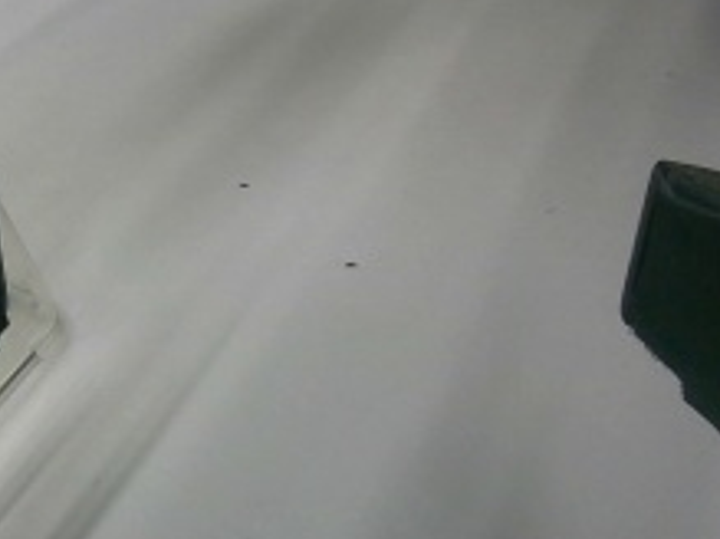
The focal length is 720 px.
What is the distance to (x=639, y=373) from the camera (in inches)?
6.92

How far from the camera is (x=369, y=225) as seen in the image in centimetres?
21.0

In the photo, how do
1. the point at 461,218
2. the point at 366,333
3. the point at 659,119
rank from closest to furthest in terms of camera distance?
the point at 366,333 → the point at 461,218 → the point at 659,119

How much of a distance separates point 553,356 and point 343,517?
6.4 centimetres

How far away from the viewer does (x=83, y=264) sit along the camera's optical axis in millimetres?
205

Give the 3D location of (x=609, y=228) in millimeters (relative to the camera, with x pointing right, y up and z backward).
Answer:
(67, 12, -205)

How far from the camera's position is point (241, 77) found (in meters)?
0.262

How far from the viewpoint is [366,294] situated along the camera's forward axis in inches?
7.63

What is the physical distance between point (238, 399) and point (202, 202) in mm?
72

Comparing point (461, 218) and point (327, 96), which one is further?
point (327, 96)

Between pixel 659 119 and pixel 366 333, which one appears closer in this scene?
pixel 366 333

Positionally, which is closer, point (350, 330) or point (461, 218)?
point (350, 330)

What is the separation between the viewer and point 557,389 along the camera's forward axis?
17.4cm

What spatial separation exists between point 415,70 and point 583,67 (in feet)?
0.186

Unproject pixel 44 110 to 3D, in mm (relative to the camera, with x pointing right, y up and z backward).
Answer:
(-121, 61, -256)

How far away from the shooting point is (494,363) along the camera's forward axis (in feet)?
0.586

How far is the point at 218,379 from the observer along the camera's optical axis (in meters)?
0.178

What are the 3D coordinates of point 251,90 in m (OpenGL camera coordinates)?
(-0.040, 0.066, -0.256)

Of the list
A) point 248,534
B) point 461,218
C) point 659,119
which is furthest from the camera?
point 659,119

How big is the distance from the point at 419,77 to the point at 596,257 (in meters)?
0.096

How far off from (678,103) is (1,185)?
0.737ft

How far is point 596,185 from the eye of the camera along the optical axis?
0.216 meters

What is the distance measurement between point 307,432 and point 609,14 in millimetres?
200
